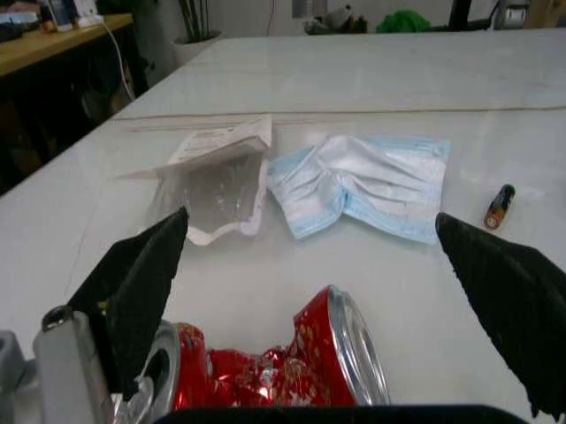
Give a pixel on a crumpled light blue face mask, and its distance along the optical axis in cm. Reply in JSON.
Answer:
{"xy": [363, 185], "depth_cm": 25.8}

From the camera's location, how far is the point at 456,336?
161 millimetres

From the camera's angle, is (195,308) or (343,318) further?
(195,308)

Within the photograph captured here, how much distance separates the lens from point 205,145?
1.053 ft

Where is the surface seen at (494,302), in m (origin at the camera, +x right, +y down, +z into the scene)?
(0.066, 0.021, 0.088)

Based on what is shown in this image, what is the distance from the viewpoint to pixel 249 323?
0.584ft

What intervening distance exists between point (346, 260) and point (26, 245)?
0.269 meters

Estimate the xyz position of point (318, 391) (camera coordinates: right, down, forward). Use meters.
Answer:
(0.016, 0.057, 0.120)

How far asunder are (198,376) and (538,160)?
0.323 metres

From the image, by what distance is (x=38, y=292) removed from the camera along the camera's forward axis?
20.8 cm

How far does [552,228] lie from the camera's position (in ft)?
0.683

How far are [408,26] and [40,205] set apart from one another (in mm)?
1967

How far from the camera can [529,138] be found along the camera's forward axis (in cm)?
29.1

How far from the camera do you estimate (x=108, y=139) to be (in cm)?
37.0

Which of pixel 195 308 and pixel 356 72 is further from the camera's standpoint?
pixel 356 72

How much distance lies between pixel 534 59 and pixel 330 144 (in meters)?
0.397

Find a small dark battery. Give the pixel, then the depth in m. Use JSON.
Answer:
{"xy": [500, 206], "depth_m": 0.214}

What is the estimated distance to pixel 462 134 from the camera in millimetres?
306

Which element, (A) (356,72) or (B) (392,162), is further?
(A) (356,72)

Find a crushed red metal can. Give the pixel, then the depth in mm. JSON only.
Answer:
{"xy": [275, 361], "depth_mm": 134}
